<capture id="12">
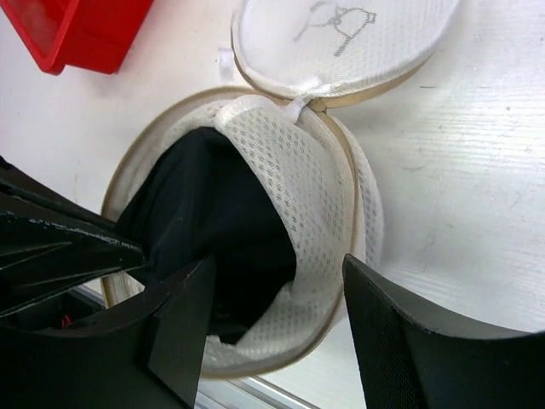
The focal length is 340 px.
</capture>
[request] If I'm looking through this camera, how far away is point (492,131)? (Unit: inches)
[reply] 8.4
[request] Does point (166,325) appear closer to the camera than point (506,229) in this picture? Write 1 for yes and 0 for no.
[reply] 1
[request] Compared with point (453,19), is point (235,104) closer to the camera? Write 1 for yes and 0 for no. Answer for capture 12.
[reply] 1
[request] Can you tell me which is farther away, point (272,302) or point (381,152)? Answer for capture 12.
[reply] point (381,152)
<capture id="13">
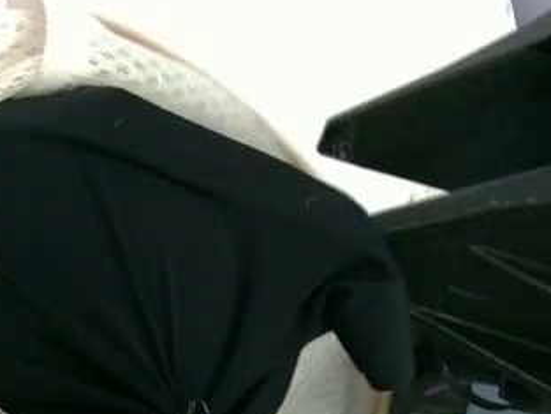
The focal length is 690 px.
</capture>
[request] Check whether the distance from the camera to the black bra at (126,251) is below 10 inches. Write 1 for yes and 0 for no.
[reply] 1
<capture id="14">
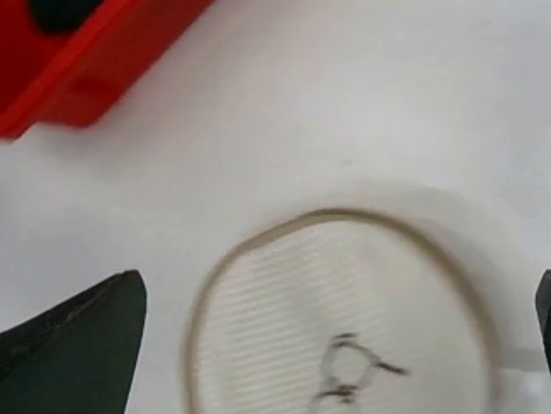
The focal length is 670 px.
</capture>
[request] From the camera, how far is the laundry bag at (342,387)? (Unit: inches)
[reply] 12.8
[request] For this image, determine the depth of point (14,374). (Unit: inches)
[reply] 3.7
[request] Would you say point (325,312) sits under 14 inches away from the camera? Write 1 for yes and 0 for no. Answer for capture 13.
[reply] 1
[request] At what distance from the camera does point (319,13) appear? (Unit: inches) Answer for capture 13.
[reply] 15.9
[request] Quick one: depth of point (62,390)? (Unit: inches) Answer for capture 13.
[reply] 4.8
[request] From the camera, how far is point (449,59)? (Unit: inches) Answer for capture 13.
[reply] 20.0
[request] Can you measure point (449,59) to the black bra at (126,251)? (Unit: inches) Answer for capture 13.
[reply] 16.4
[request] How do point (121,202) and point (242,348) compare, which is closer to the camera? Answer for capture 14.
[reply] point (242,348)
